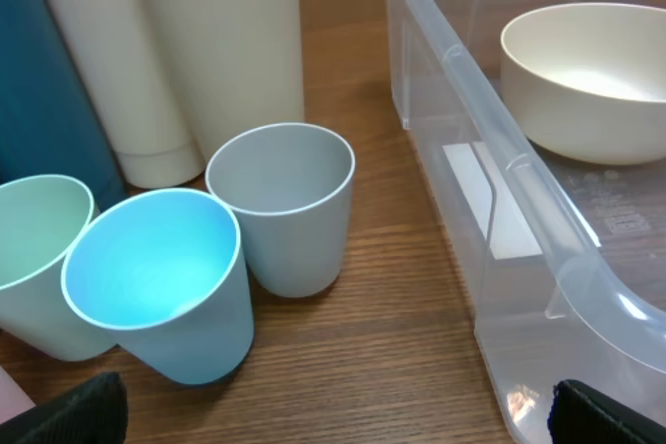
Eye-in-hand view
**Question:** Relative to the TCP, is the white bowl at (626, 75) off to the right? (Y/N)
**Answer:** Y.

**Question:** Relative to the TCP, is the container at (629, 324) off to the right? (Y/N)
**Answer:** Y.

**Question:** How far must you still advance to be level with the white bowl at (626, 75)? [inches] A rough figure will do.
**Answer:** Approx. 13 inches.

